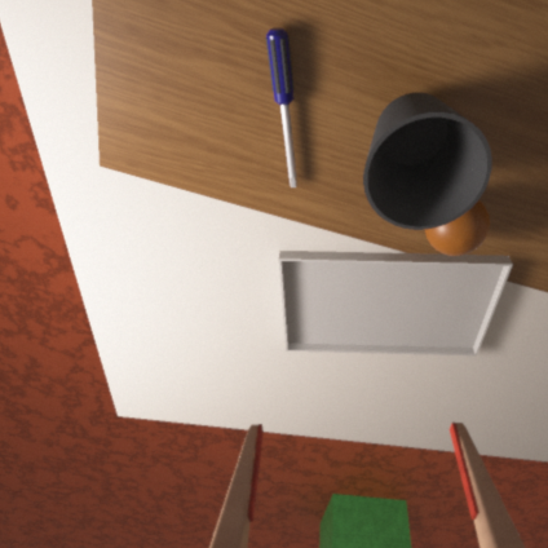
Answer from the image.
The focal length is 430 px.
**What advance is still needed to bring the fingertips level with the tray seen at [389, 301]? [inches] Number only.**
11.7

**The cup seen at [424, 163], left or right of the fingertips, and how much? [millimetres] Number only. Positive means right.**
+79

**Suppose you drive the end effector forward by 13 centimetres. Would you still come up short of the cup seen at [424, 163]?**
Yep

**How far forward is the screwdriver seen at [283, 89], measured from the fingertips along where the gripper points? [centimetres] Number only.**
27.9

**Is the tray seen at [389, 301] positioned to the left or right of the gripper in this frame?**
right

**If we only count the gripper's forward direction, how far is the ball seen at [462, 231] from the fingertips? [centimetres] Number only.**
23.9

